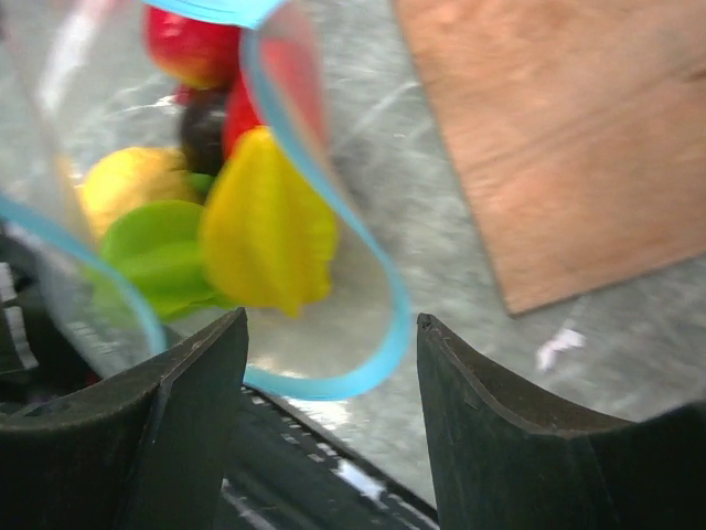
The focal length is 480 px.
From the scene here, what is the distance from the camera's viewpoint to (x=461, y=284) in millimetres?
297

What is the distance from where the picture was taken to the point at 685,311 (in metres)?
0.274

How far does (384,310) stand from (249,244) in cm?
13.0

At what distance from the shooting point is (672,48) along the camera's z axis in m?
0.276

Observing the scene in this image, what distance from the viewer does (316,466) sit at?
0.988ft

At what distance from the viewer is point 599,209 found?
27.5 cm

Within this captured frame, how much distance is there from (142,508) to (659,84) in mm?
324

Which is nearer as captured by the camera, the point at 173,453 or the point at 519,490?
the point at 519,490

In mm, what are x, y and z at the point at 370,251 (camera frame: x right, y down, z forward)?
(11, -9, 307)

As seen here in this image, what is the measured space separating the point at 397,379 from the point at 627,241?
15.5 cm

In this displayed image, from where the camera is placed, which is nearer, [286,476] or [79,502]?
[79,502]

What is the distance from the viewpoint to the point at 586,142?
0.280 metres

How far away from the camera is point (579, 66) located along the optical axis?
0.934 ft

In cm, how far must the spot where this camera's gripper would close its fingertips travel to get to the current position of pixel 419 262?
16.3

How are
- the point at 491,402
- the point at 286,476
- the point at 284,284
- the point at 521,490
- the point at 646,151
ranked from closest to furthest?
the point at 521,490 → the point at 491,402 → the point at 284,284 → the point at 646,151 → the point at 286,476

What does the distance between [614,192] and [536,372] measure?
0.373 ft

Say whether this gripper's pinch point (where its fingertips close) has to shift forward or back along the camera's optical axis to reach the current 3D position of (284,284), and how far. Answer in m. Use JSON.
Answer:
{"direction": "forward", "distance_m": 0.059}

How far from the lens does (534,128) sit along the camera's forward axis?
28.6 centimetres

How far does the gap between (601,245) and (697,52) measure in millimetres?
124

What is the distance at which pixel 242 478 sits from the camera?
0.307m

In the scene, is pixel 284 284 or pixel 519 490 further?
pixel 284 284

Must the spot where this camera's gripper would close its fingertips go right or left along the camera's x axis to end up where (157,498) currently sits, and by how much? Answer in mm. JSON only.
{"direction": "left", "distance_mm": 26}

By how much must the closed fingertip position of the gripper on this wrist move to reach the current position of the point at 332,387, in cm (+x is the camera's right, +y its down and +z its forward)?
(-0.6, 5.9, 15.5)

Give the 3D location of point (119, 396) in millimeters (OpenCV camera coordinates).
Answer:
(-40, 23, 81)

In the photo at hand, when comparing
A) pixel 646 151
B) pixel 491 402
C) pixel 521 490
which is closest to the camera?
pixel 521 490

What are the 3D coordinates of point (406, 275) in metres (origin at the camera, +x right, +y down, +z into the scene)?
(0.034, 0.007, 0.303)

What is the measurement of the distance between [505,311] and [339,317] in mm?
103
